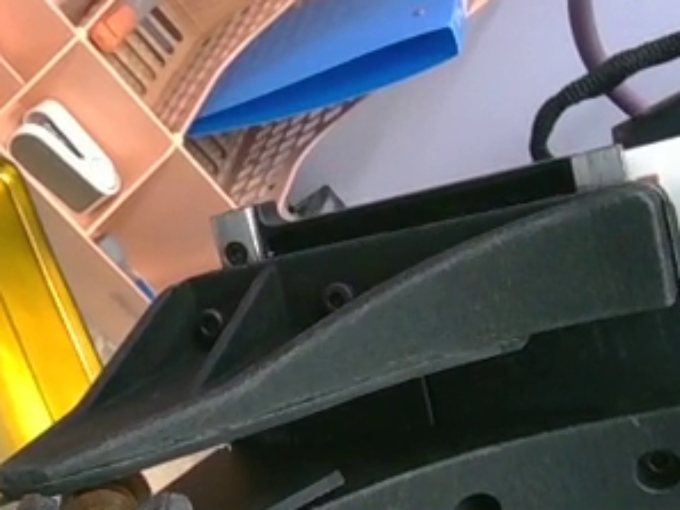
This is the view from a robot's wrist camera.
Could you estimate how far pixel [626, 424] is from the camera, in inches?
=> Around 7.3 in
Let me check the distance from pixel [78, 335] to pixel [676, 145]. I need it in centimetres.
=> Around 35.3 cm
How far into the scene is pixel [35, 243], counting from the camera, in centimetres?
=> Around 50.1 cm
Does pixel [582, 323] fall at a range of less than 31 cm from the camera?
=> Yes
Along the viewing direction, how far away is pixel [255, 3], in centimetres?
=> Around 73.5 cm
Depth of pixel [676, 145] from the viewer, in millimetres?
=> Around 205 mm
